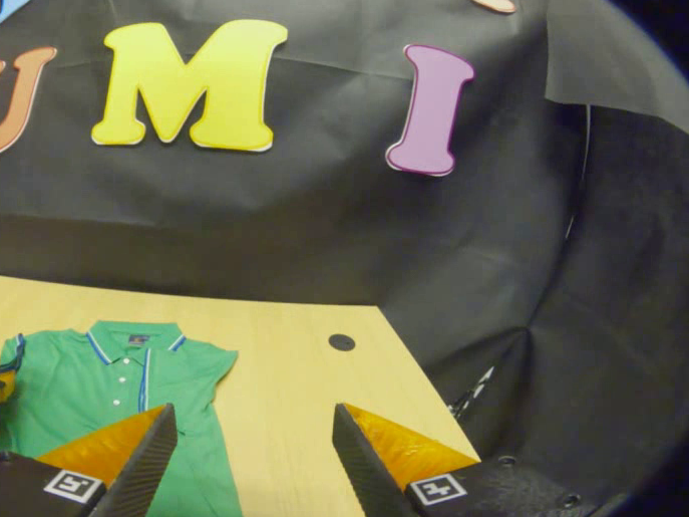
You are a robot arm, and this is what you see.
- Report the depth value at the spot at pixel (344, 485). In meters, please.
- 0.308 m.
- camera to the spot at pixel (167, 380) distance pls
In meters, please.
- It's 0.389 m away.
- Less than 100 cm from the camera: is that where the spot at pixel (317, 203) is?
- yes
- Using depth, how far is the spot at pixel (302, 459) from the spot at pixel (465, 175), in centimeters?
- approx 63.5 cm
